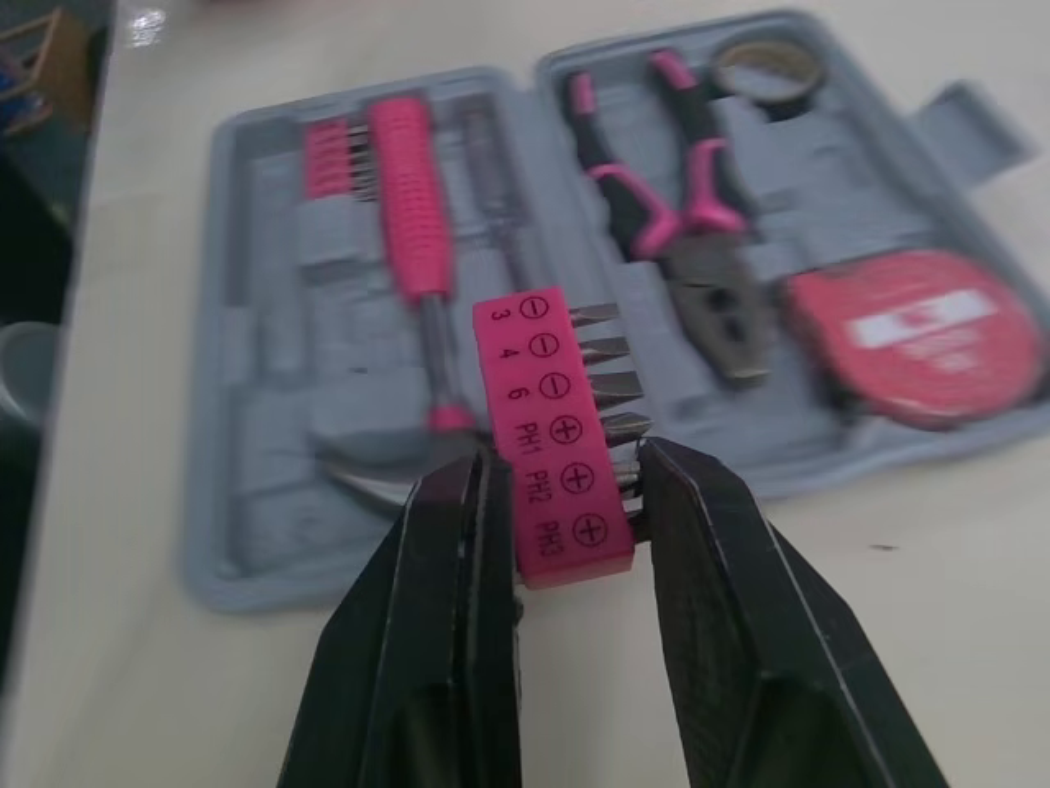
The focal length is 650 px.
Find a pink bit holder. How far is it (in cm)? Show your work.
Pixel: (548, 432)
Edges: (523, 292), (580, 580)
Apparent span = sqrt((580 - 523)**2 + (580 - 292)**2) = 294 px
Actual span ~ 4.9 cm
Depth = focal length * actual span / apparent span = 650 * 4.9 / 294 = 10.8 cm
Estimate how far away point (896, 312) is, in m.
0.185
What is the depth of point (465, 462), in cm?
8.6
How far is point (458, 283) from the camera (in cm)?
20.7
